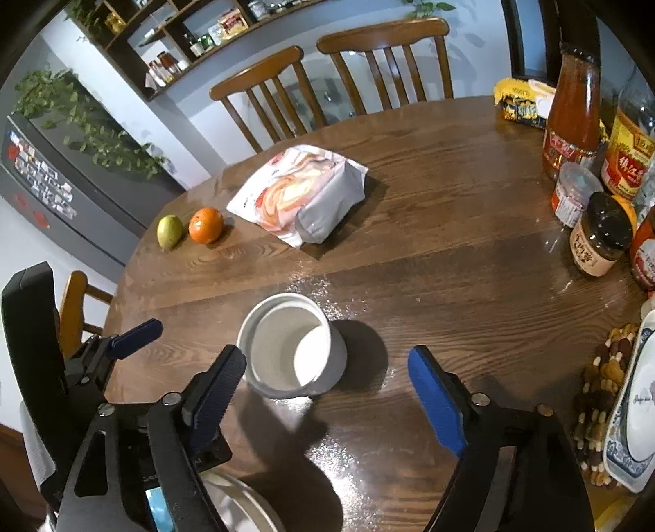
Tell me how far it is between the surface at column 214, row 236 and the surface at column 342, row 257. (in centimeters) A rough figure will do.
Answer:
22 centimeters.
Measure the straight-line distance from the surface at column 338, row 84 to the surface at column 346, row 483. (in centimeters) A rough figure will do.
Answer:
137 centimeters.
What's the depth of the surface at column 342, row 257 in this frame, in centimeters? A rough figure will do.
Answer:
28 centimeters.
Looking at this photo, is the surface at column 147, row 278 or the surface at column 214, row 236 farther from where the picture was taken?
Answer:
The surface at column 147, row 278.
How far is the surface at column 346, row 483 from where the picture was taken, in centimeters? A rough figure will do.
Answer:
17 centimeters.
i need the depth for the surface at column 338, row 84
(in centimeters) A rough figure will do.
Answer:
95 centimeters.
